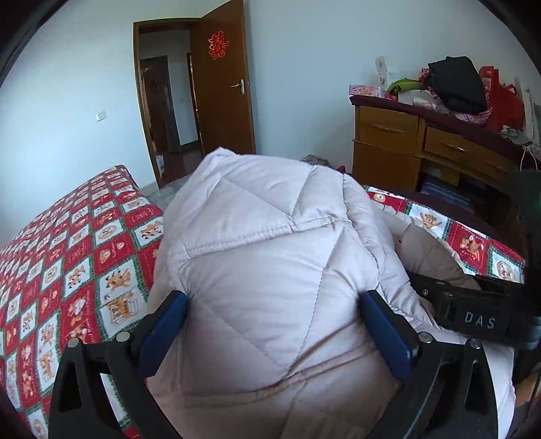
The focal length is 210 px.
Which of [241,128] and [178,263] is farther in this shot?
[241,128]

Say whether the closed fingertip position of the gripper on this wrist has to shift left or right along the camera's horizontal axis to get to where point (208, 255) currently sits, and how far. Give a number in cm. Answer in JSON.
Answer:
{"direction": "left", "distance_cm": 3.5}

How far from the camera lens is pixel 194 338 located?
0.297 feet

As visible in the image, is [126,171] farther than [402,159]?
Yes

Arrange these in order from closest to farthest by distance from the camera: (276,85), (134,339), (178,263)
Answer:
(134,339) → (178,263) → (276,85)

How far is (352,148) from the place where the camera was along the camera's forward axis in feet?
4.538

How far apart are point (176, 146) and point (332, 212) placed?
13.516 feet

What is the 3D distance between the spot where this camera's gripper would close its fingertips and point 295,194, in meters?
0.061

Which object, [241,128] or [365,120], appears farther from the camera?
[241,128]

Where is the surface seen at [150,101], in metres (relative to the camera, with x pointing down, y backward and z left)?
(-2.328, -2.687, 2.184)

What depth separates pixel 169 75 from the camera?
8.706ft

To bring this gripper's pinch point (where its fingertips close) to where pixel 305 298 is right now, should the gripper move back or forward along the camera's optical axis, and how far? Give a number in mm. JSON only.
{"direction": "back", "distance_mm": 32}

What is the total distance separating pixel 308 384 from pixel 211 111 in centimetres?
261.0

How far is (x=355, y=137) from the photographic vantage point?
0.814 m

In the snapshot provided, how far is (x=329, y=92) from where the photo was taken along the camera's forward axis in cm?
124.9

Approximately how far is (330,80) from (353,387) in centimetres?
166.3

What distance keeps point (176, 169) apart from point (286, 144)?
171.6 centimetres

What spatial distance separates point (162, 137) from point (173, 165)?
94.2 cm

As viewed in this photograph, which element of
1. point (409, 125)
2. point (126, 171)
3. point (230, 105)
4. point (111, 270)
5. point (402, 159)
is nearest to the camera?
point (111, 270)

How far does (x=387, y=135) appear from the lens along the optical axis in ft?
2.299

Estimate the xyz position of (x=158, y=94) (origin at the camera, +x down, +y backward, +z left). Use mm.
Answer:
(-2477, -2703, 2075)

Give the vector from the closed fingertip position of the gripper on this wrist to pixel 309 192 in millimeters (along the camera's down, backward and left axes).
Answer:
(-61, -5, -25)

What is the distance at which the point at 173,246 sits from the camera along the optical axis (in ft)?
0.376

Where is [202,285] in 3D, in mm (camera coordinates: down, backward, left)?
(28, -102, 37)

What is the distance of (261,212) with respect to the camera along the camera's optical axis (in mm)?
123

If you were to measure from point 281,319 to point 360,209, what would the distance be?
0.317 ft

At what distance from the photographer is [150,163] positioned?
1.928m
